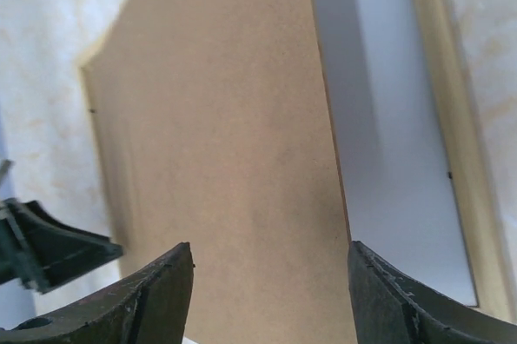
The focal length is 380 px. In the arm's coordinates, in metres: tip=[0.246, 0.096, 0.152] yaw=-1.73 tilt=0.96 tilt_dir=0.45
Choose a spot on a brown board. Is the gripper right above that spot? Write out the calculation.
Brown board: pixel (188, 84)
Spot straight below the gripper: (315, 233)
Offset right in the picture ≈ -0.121 m
Offset up in the picture ≈ 0.082 m
Picture right, in the arm's axes = (cos(yaw), sin(yaw)) = (cos(-1.73), sin(-1.73)) = (-0.159, -0.987)
Picture up, in the arm's axes = (-sin(yaw), cos(yaw)) = (0.987, -0.159)
Move = offset right * picture right + offset up * picture up = -0.121 * (-0.159, -0.987) + 0.082 * (0.987, -0.159) = (0.100, 0.106) m
New position = tip + move = (0.246, 0.096) + (0.100, 0.106) = (0.346, 0.202) m
Length of the move = sqrt(0.100^2 + 0.106^2) = 0.146 m
Lined up (within 0.02 m)? 0.146 >= 0.02, so no
